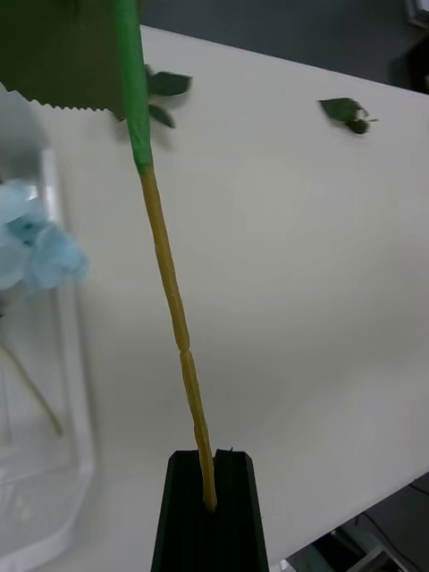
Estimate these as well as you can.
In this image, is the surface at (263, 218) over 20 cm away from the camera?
yes
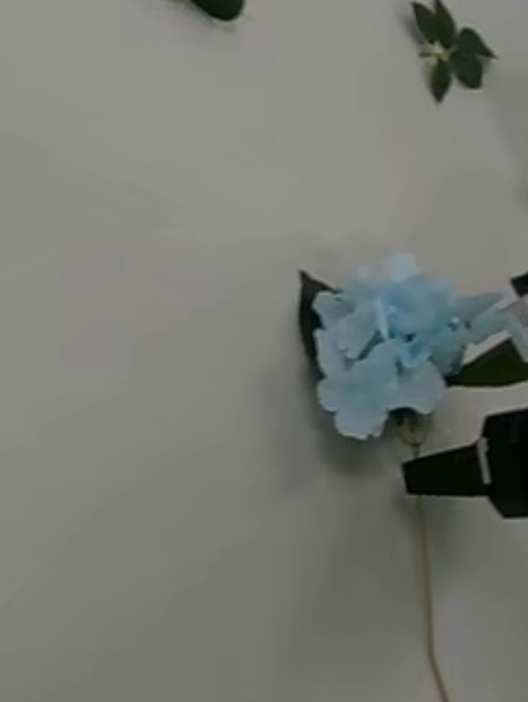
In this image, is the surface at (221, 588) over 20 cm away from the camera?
yes
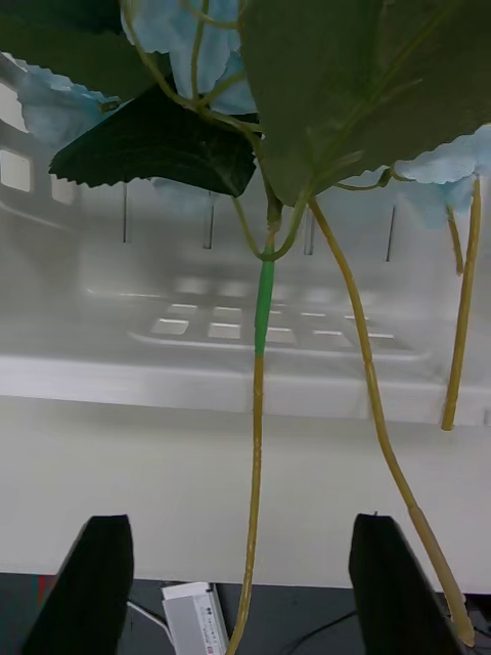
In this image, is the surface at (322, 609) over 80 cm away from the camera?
yes
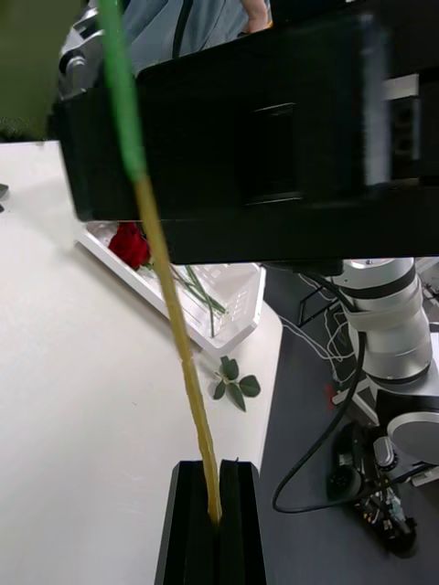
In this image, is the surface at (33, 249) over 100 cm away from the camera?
no
